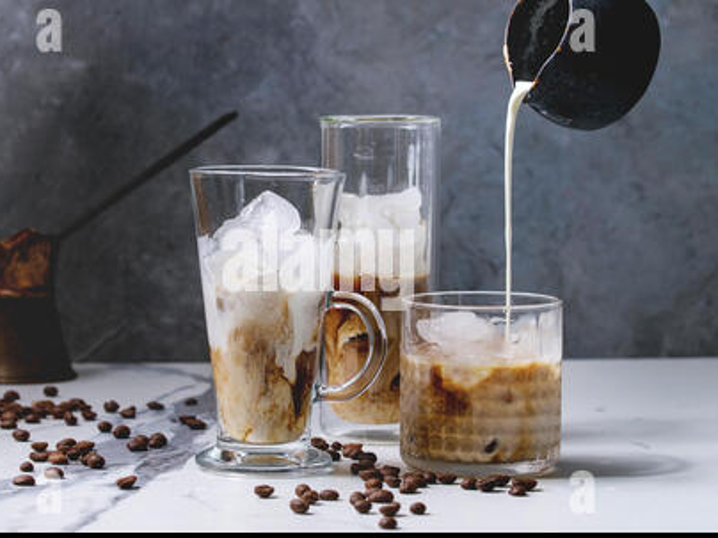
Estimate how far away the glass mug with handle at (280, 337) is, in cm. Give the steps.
Edges: (286, 166), (293, 472)
Real span ~ 14.9 cm
Span in pixels = sqrt((293 - 286)**2 + (472 - 166)**2) = 306 px
Focal length ~ 2020 px
Depth = focal length * real span / span in pixels = 2020 * 14.9 / 306 = 98.4 cm
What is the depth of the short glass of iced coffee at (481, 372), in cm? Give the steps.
Edges: (478, 291), (478, 476)
Real span ~ 9.0 cm
Span in pixels = 476 - 291 = 185 px
Depth = focal length * real span / span in pixels = 2020 * 9.0 / 185 = 98.3 cm
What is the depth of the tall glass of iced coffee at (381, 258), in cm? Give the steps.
Edges: (379, 115), (379, 441)
Real span ~ 17.3 cm
Span in pixels = 441 - 115 = 326 px
Depth = focal length * real span / span in pixels = 2020 * 17.3 / 326 = 107.2 cm
